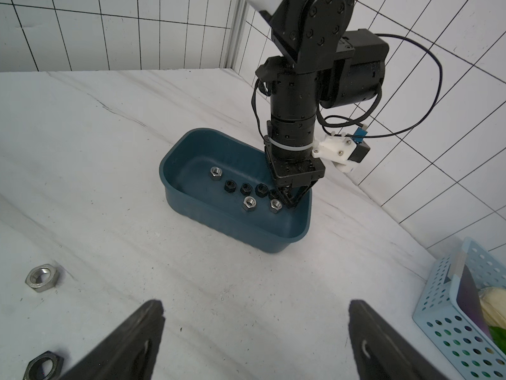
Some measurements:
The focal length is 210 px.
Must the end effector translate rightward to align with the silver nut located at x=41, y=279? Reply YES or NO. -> NO
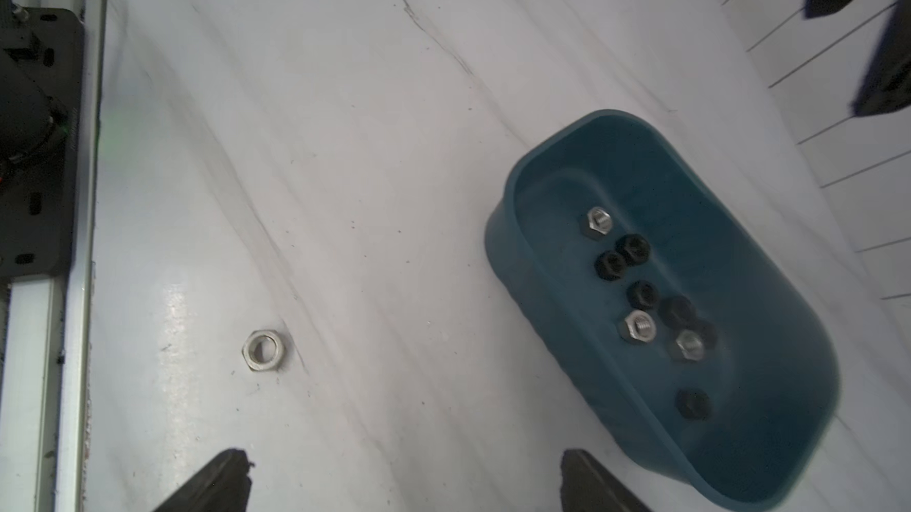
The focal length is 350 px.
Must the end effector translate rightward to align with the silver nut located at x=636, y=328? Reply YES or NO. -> YES
